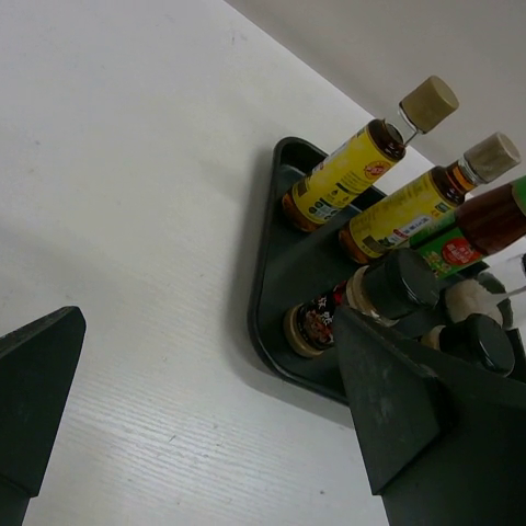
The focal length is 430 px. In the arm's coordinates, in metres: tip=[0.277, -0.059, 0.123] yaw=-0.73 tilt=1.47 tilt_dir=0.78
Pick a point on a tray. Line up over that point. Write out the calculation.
Tray: at (299, 265)
Spot straight below the gripper: (100, 396)
Offset right in the picture: about 0.150 m
Offset up in the picture: about 0.133 m
Picture right, in the arm's axes = (cos(yaw), sin(yaw)) = (cos(-0.73), sin(-0.73)) = (0.745, -0.667)
Picture up, in the arm's axes = (-sin(yaw), cos(yaw)) = (0.667, 0.745)
Move = offset right * picture right + offset up * picture up = 0.150 * (0.745, -0.667) + 0.133 * (0.667, 0.745) = (0.200, -0.001) m
New position = tip + move = (0.277, -0.059) + (0.200, -0.001) = (0.477, -0.060) m
Length of the move = sqrt(0.200^2 + (-0.001)^2) = 0.200 m
Lined up already (within 0.02 m)? 0.200 >= 0.02, so no
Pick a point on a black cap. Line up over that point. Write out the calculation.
Black cap: at (399, 285)
Spot straight below the gripper: (100, 396)
Offset right in the picture: about 0.128 m
Offset up in the picture: about 0.055 m
Picture right, in the arm's axes = (cos(yaw), sin(yaw)) = (cos(-0.73), sin(-0.73)) = (0.745, -0.667)
Picture up, in the arm's axes = (-sin(yaw), cos(yaw)) = (0.667, 0.745)
Move = offset right * picture right + offset up * picture up = 0.128 * (0.745, -0.667) + 0.055 * (0.667, 0.745) = (0.132, -0.044) m
New position = tip + move = (0.277, -0.059) + (0.132, -0.044) = (0.409, -0.103) m
Length of the move = sqrt(0.132^2 + (-0.044)^2) = 0.139 m
Lined up already (within 0.02 m)? 0.139 >= 0.02, so no
